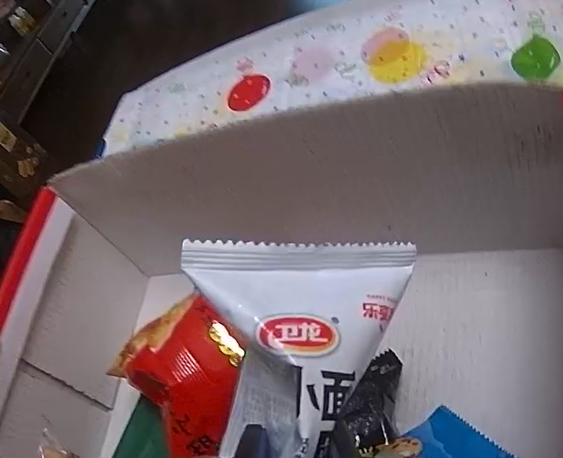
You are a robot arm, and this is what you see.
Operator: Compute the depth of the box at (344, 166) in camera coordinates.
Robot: Approximately 24.4 centimeters
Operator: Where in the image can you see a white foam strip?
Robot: I'd need a view that shows the white foam strip, and this one doesn't.
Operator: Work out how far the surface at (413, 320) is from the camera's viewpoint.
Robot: Approximately 26.4 centimeters
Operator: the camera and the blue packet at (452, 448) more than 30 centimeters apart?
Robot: No
